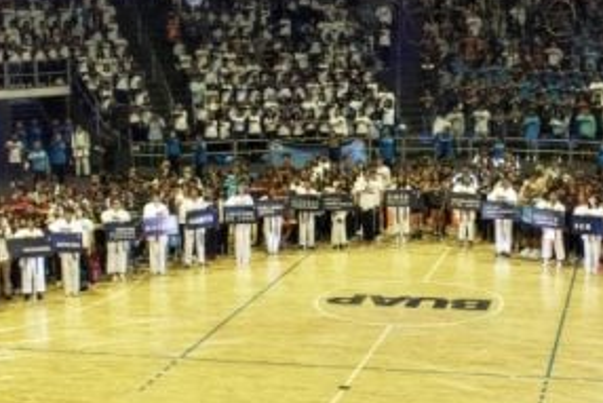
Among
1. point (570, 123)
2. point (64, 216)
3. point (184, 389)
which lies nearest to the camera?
point (184, 389)

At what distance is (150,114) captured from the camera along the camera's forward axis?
35.8m

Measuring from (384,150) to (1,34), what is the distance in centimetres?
1079

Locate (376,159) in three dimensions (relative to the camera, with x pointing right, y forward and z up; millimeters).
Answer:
(1802, 34219, 1014)

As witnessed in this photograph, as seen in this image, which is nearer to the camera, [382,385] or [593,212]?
[382,385]

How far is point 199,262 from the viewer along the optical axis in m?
28.1

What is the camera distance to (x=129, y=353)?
21.5m

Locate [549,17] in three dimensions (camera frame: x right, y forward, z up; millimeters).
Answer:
(6843, 38741, 5067)

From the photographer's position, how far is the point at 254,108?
35834 millimetres

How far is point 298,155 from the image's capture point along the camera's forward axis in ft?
114

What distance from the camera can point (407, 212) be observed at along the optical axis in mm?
29655

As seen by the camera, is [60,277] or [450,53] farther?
[450,53]

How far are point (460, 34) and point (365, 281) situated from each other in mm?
14448

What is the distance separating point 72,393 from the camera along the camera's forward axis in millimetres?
19392

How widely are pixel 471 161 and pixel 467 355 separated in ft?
40.0

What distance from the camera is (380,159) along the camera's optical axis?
34179mm

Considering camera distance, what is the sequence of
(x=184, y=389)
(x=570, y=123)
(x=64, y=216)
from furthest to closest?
(x=570, y=123) → (x=64, y=216) → (x=184, y=389)

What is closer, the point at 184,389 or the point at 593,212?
the point at 184,389

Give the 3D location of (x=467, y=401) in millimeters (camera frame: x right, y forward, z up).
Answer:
(2185, 18807, -2641)

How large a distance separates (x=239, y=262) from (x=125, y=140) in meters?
9.26

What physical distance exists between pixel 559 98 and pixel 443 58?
3.81m

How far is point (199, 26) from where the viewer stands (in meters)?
39.5

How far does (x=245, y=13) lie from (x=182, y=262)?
13.3 meters
